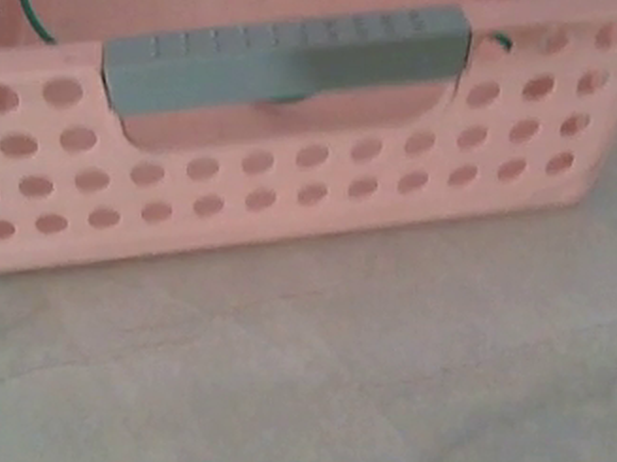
Give me the depth of the pink basket at column 289, row 172. Round it.
Approx. 20 centimetres
Tell me the distance from the camera to the spot at pixel column 29, row 161. Round it.
Approx. 18 centimetres
What depth does the camera see the spot at pixel column 616, row 361 at? Round it.
Approx. 20 centimetres
Please tell me the depth of the spot at pixel column 174, row 42 as seen from the camera. Round it.
Approx. 16 centimetres
